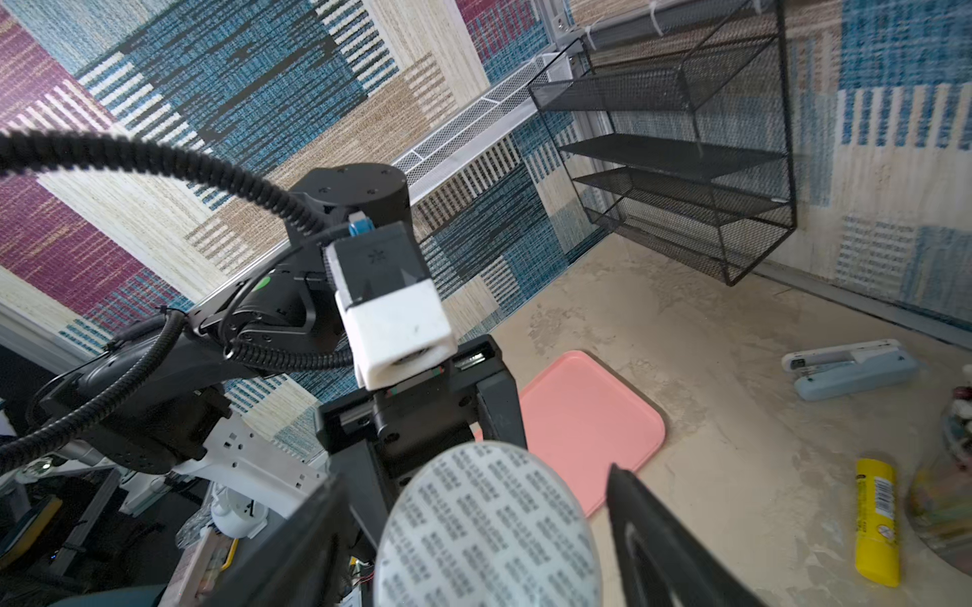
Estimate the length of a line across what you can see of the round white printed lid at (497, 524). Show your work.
Physical size ≈ 5.0 cm
Endpoints: (386, 524), (587, 524)
Apparent size = 587 - 386 = 201 px
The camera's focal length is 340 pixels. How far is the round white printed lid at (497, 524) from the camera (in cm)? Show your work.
Depth = focal length * physical size / apparent size = 340 * 5.0 / 201 = 8.5 cm
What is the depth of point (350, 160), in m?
0.632
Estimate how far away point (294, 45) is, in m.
0.538
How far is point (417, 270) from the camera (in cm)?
12.5
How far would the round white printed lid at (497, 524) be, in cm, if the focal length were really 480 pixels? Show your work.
Depth = focal length * physical size / apparent size = 480 * 5.0 / 201 = 11.9 cm
